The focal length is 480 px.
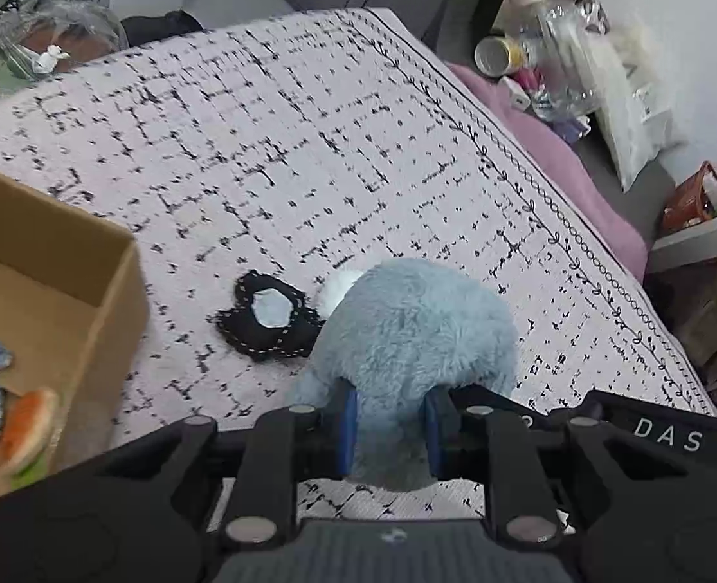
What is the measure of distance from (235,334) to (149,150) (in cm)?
15.9

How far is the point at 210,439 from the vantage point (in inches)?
3.59

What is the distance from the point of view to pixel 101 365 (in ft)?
0.616

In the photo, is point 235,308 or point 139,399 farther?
point 235,308

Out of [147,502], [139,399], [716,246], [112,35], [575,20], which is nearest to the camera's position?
[147,502]

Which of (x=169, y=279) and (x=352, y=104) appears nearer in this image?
(x=169, y=279)

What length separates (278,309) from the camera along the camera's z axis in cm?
29.8

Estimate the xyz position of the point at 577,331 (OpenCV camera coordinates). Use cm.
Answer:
(20.6, 3.9, 41.9)

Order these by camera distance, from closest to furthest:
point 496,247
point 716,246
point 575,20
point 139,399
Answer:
1. point 139,399
2. point 496,247
3. point 716,246
4. point 575,20

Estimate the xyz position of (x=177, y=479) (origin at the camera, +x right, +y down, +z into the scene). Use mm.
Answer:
(-31, 32, 74)

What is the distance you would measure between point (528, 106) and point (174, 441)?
699mm

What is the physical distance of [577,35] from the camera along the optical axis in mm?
607

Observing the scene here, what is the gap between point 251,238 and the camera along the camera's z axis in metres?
0.332

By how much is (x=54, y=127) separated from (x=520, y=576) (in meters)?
0.379

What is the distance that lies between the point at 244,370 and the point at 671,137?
91.7 cm

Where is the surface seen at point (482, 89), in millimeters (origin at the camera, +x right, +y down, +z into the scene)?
(159, -264, 571)

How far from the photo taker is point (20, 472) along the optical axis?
0.176 m

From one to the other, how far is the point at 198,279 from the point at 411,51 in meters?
0.384

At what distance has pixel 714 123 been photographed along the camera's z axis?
698mm

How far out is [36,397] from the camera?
0.190 m

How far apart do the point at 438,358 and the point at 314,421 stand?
54 millimetres

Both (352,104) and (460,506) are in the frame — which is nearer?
(460,506)

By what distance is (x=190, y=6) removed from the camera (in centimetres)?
110.3
